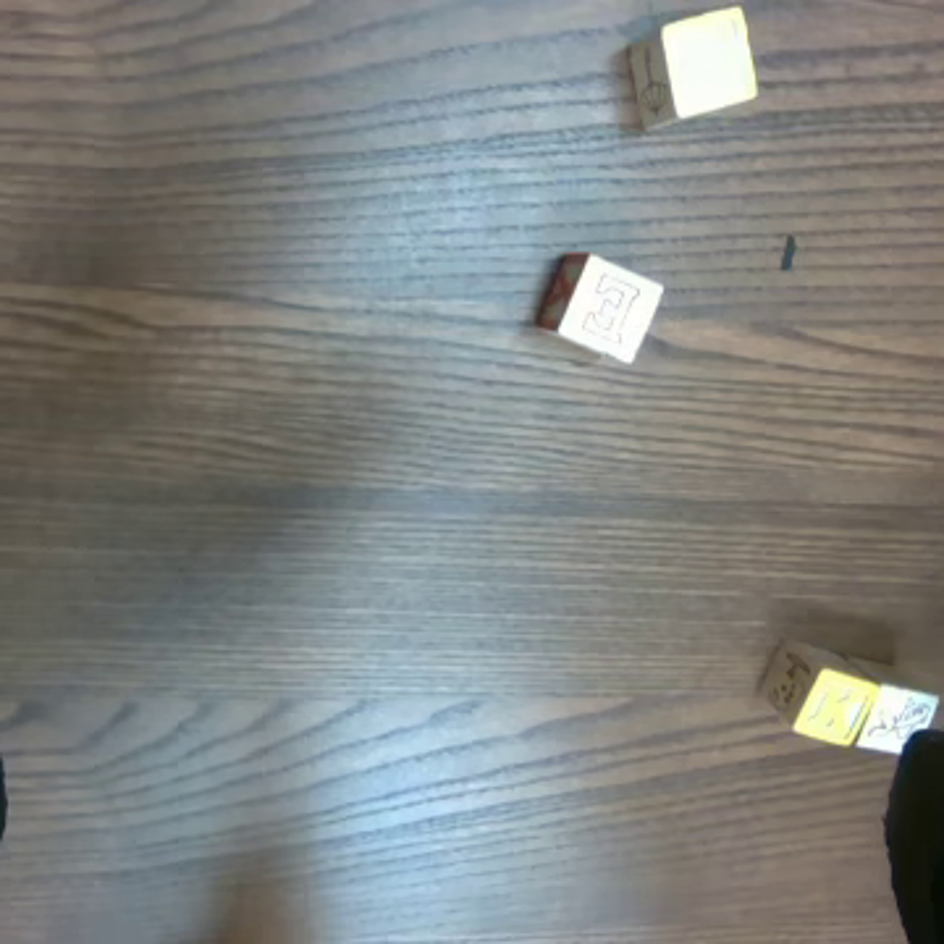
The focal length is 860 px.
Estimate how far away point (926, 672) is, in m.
0.39
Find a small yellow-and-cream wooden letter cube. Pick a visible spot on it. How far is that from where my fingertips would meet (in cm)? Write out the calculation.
Where the fingertips would meet: at (425, 775), depth ≈ 9.5 cm
Small yellow-and-cream wooden letter cube: at (696, 66), depth ≈ 28.4 cm
Ahead = object depth − fingertip depth = 28.4 − 9.5 = 18.9 cm
Right of the fingertips ≈ 8.9 cm
Down from the fingertips ≈ -17.0 cm
Distance = √(ahead² + right² + down²) = √(18.9² + 8.9² + (-17.0)²) = 26.9 cm
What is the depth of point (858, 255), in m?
0.34
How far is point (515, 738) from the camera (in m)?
0.37
